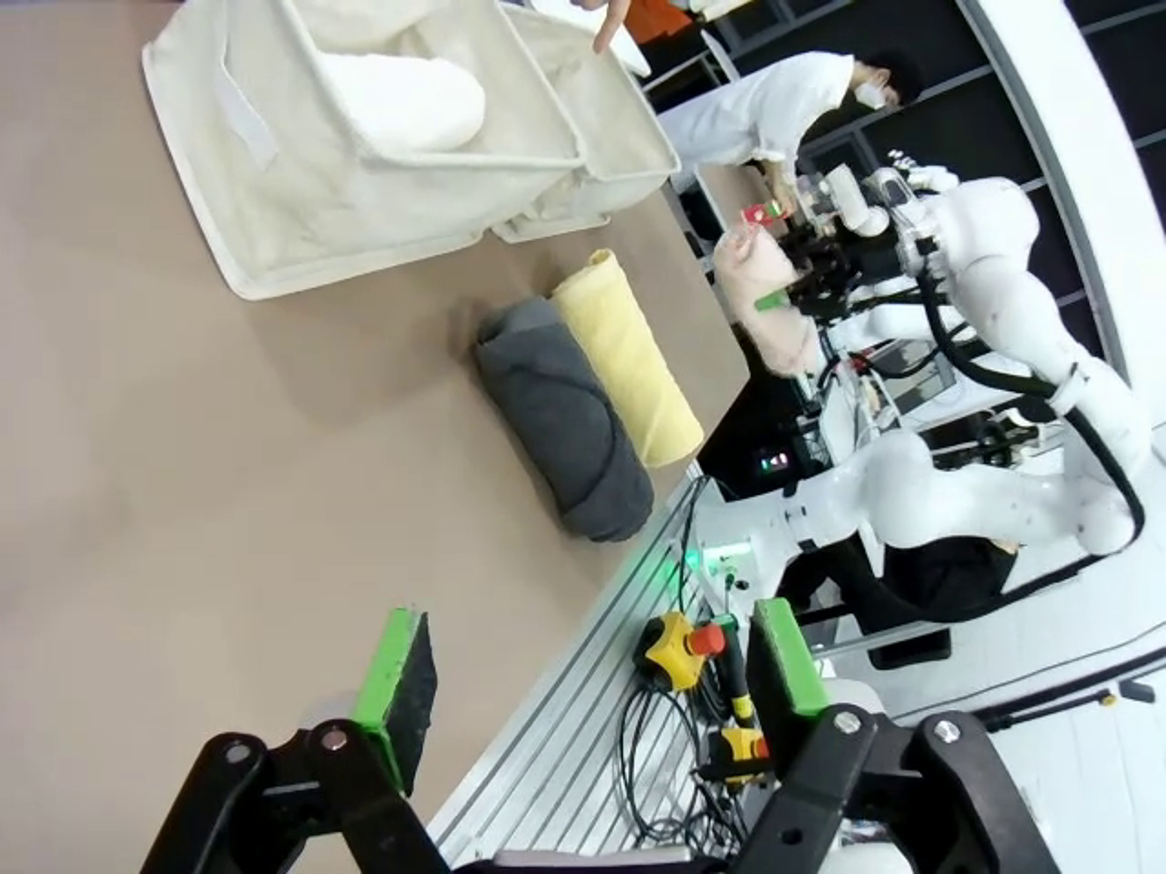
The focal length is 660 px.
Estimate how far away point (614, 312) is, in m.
0.620
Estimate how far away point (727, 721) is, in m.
0.935
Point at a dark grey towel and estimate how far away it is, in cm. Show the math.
Position in the image: (540, 381)
Opposite edges: (501, 312), (629, 536)
Apparent size = sqrt((629 - 501)**2 + (536 - 312)**2) = 258 px
Real size ~ 20.5 cm
Depth = focal length * real size / apparent size = 660 * 20.5 / 258 = 52.4 cm
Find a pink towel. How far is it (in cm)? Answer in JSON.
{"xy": [751, 263], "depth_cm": 69.0}
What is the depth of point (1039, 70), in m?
2.784
